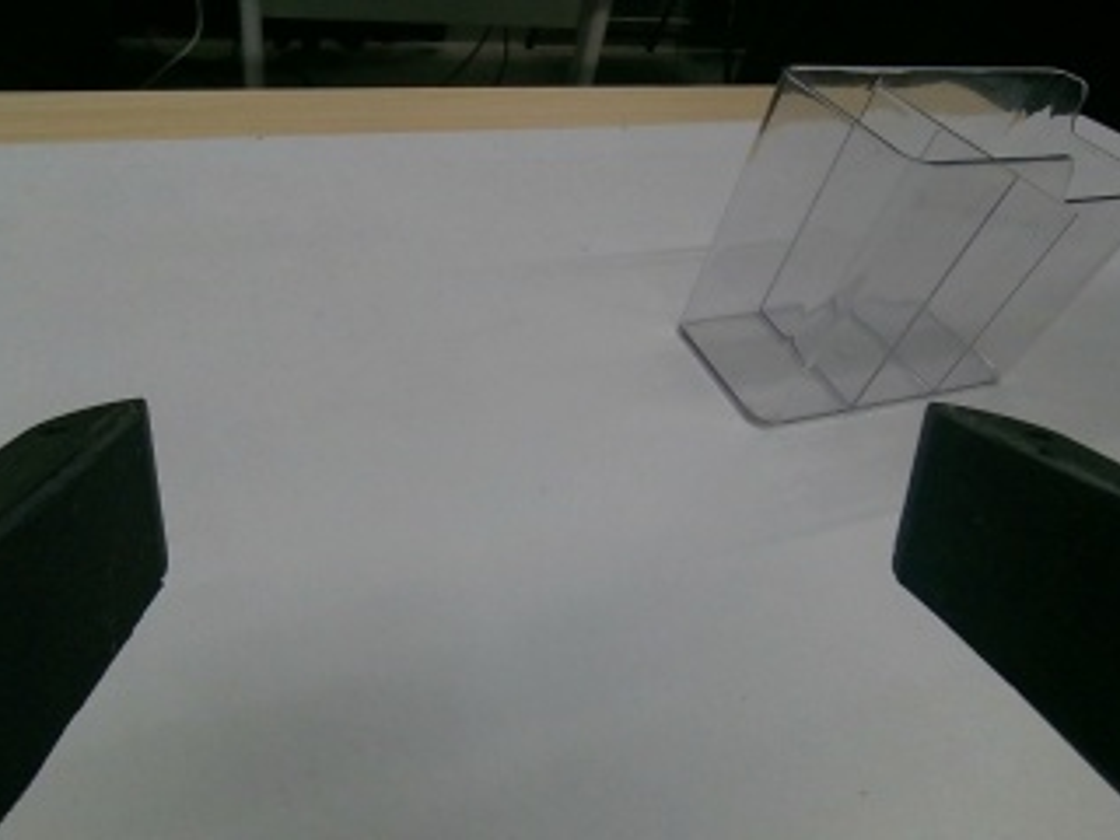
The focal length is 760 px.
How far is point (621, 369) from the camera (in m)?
0.280
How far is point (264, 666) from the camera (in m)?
0.182
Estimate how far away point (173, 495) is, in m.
0.212
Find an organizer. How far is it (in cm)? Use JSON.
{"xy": [929, 215], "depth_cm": 21.1}
